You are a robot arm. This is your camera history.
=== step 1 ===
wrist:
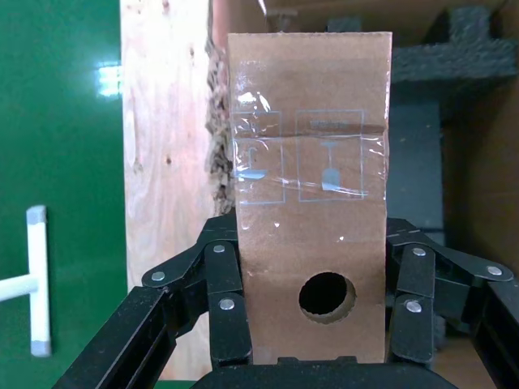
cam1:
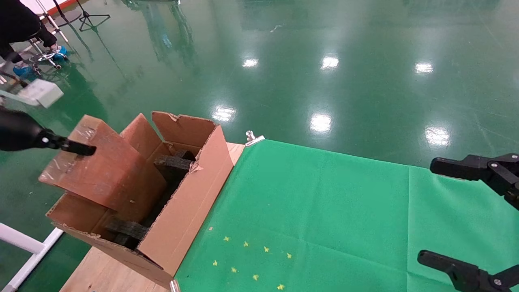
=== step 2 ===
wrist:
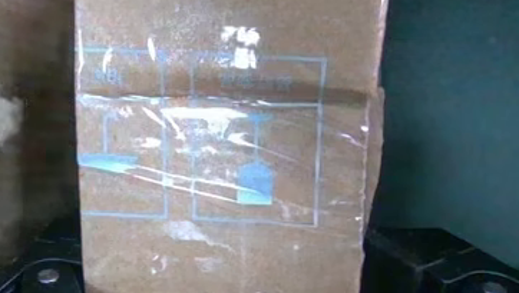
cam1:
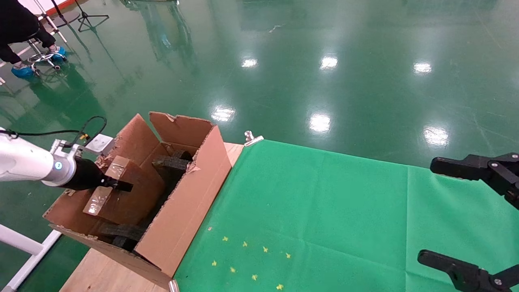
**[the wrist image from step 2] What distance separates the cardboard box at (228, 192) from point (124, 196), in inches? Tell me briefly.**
Around 0.8 inches, point to point.

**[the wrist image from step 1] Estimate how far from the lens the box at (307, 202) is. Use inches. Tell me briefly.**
Roughly 4.7 inches from the viewpoint.

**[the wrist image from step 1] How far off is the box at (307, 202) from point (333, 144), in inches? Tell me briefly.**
Straight line: 0.8 inches.

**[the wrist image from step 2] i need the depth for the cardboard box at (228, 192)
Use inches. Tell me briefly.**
The cardboard box at (228, 192) sits about 4.6 inches away.

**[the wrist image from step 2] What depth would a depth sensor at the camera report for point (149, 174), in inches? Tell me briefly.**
Point (149, 174) sits about 4.6 inches away.

